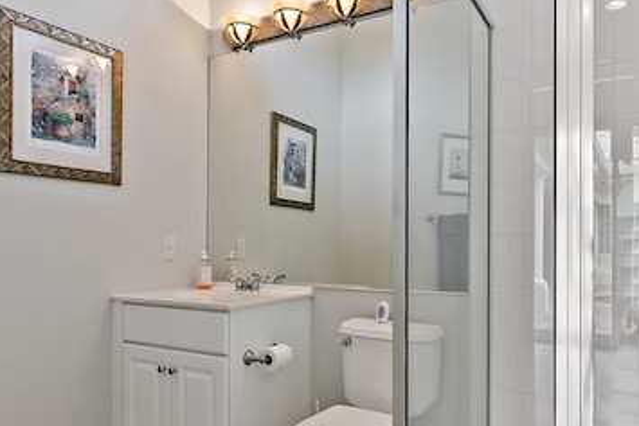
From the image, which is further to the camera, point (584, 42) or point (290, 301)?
point (290, 301)

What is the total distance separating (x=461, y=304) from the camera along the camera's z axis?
140 cm

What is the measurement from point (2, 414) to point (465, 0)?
7.07 feet

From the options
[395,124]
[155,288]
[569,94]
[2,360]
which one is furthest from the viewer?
[155,288]

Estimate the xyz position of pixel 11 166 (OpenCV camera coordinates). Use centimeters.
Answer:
(-108, -16, 203)

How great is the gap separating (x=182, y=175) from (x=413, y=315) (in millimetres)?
1738

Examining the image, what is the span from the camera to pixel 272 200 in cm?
244

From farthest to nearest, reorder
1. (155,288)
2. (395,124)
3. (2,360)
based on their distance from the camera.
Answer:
(155,288) > (2,360) > (395,124)

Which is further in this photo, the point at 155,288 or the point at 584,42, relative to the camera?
the point at 155,288

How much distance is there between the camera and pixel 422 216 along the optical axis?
1221 millimetres

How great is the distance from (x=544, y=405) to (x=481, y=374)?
0.70ft

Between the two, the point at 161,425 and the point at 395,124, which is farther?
the point at 161,425

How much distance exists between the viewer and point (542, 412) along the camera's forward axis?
4.48 ft

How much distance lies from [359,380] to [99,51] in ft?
5.77

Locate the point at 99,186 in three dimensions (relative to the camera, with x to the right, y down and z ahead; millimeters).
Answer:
(-893, -106, 2273)

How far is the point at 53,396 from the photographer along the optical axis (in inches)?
82.4

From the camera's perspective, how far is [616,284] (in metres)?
1.12

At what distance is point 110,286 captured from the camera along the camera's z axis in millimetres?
2282

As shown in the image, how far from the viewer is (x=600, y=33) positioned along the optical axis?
3.38 ft

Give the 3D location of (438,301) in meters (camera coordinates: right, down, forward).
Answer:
(0.33, 0.25, 1.28)

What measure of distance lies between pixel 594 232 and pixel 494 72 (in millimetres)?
715

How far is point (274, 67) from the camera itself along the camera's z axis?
251 centimetres

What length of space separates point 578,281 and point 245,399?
1393 millimetres
